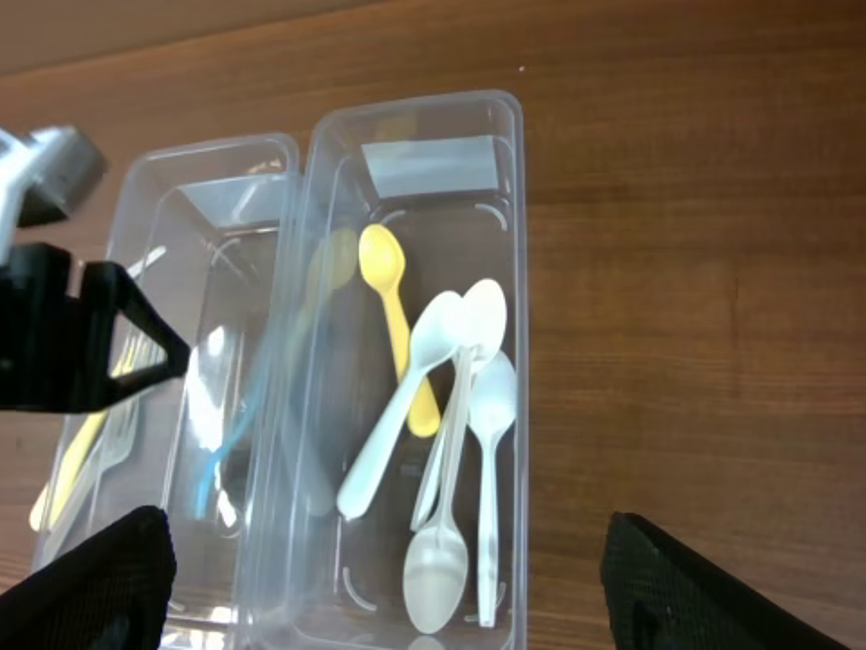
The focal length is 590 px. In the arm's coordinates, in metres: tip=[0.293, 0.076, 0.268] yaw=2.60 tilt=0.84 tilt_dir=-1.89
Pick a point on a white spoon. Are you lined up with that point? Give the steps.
White spoon: pixel (441, 325)
Where the gripper would land if it went straight down: (498, 555)
Error right in the image ≈ -0.028 m
Error up in the image ≈ 0.140 m
Image right, in the arm's axes = (cos(yaw), sin(yaw)) = (cos(2.60), sin(2.60)) = (-0.857, 0.516)
Image up, in the arm's axes = (-sin(yaw), cos(yaw)) = (-0.516, -0.857)
Move = error right * image right + error up * image up = -0.028 * (-0.857, 0.516) + 0.140 * (-0.516, -0.857) = (-0.048, -0.134) m
Goal = tip + move = (0.293, 0.076) + (-0.048, -0.134) = (0.245, -0.058) m
Length of the move = sqrt((-0.048)^2 + (-0.134)^2) = 0.142 m
Lined up (within 0.02 m)? 0.142 >= 0.02, so no
